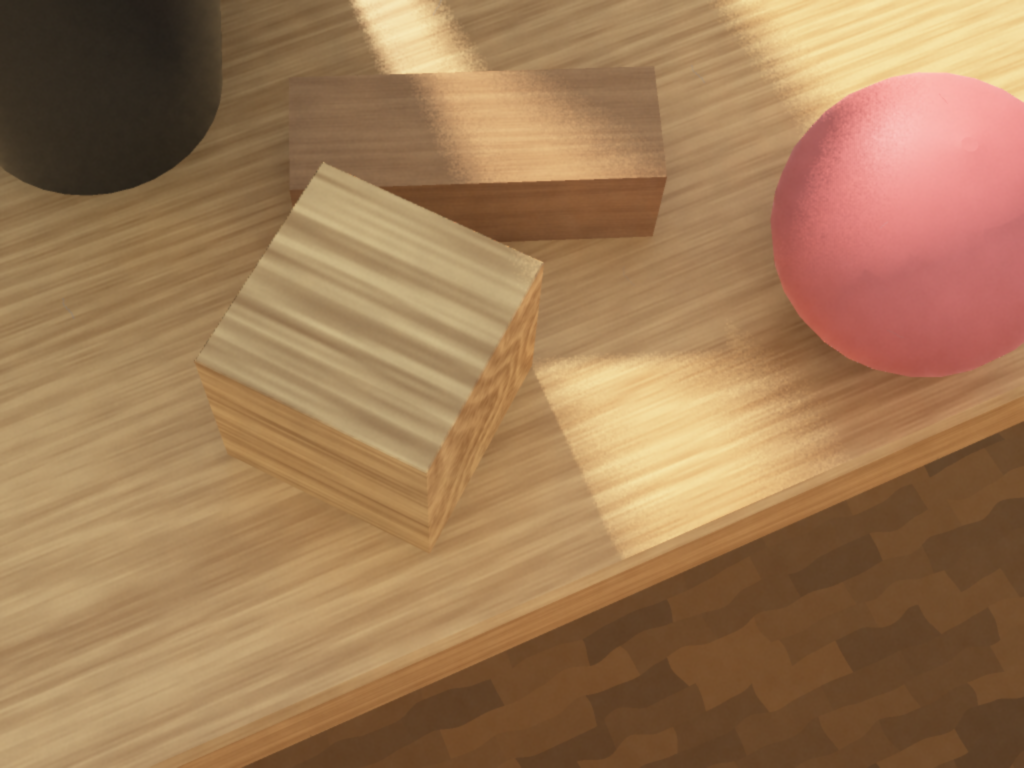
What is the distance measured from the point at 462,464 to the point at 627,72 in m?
0.103

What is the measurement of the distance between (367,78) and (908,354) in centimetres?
13.8

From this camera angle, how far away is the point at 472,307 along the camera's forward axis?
1.029ft

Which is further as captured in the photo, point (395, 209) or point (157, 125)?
point (157, 125)

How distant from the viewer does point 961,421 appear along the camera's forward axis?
366 mm

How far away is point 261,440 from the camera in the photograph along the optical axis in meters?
0.332

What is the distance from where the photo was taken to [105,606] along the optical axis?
339 mm

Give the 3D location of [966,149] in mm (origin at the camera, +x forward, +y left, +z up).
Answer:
(315, -91, 47)

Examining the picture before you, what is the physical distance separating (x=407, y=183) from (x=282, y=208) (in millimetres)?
43

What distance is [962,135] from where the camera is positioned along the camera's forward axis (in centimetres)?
31.6

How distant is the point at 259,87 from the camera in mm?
394

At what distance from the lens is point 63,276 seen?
1.215 ft

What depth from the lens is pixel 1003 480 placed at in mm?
1284

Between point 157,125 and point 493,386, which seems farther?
point 157,125

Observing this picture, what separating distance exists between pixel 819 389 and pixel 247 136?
15.3 centimetres

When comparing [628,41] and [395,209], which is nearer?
[395,209]

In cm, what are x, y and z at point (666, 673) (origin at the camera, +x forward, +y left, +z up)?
(120.9, -11.9, -22.4)
